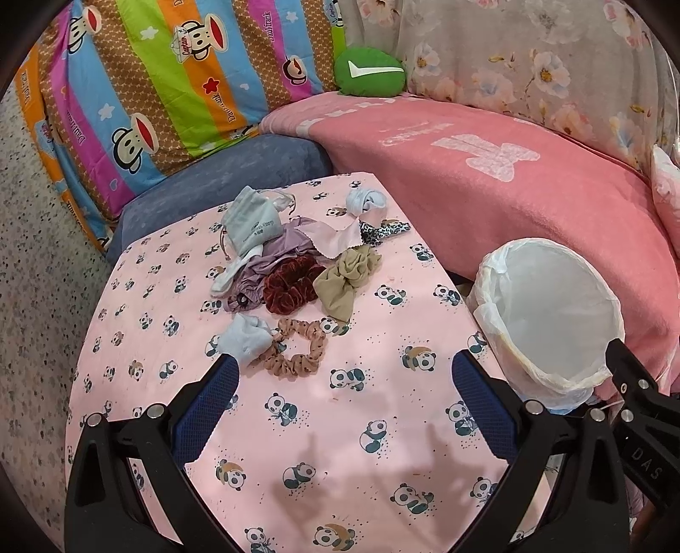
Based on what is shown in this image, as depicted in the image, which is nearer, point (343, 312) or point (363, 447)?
point (363, 447)

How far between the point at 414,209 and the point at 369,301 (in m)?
0.35

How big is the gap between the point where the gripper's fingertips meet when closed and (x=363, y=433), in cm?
13.2

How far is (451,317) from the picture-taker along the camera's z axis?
0.28 metres

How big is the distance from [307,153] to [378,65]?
700mm

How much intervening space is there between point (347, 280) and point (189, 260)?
30.0 cm

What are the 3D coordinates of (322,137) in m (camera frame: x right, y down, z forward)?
(-0.072, -0.436, 0.722)

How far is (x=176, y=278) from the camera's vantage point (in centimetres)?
38.1

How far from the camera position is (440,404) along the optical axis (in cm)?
21.6

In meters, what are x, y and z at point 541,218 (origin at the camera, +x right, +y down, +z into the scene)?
(0.326, -0.100, 0.340)

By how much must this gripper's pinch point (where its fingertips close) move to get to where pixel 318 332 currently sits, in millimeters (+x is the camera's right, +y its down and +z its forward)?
(-29, 20, 136)

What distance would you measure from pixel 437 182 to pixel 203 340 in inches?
19.45

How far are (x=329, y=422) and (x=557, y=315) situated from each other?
0.42 meters

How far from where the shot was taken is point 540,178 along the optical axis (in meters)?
0.41

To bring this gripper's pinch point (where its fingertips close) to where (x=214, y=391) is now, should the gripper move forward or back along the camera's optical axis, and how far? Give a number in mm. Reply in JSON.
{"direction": "back", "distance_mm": 45}

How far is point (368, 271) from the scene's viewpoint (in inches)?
12.84

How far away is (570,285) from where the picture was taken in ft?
1.04

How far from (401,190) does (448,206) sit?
0.13 m

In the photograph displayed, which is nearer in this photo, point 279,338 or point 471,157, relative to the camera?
point 279,338

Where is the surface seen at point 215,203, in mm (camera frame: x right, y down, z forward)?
(-361, -207, 637)

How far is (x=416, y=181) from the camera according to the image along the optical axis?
0.52 metres

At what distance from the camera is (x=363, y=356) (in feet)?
0.86

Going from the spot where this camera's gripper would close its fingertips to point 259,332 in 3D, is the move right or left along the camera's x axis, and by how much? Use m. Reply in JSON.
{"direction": "left", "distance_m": 0.087}

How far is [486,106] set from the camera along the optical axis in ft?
2.61

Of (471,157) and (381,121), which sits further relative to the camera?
(381,121)

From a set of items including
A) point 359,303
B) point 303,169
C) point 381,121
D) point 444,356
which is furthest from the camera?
point 303,169

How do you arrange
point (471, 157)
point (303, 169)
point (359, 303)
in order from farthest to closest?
point (303, 169) → point (471, 157) → point (359, 303)
